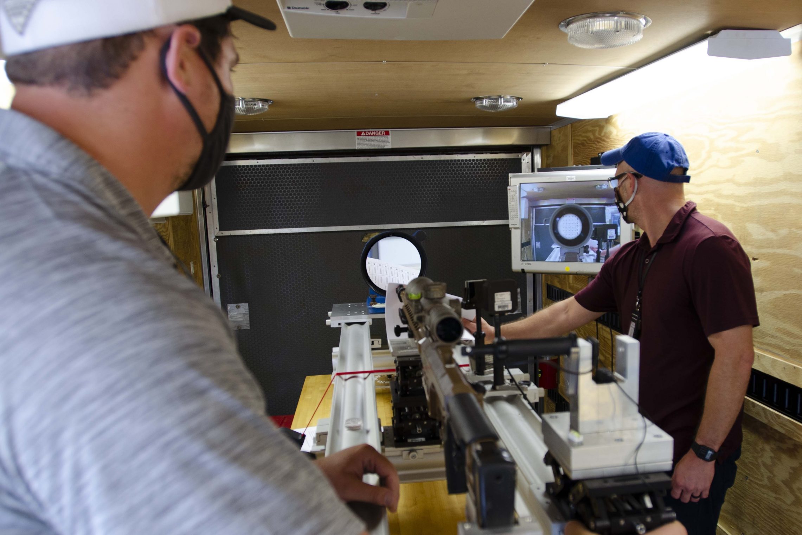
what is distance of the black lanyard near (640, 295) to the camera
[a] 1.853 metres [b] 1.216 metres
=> a
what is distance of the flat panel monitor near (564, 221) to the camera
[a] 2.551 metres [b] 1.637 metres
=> a
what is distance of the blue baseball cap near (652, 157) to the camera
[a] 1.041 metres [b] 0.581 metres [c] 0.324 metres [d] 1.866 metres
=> d
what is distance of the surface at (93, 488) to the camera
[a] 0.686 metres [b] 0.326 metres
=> a
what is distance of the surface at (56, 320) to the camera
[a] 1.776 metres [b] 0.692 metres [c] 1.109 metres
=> b
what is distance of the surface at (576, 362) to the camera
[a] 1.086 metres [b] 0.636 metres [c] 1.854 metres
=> a
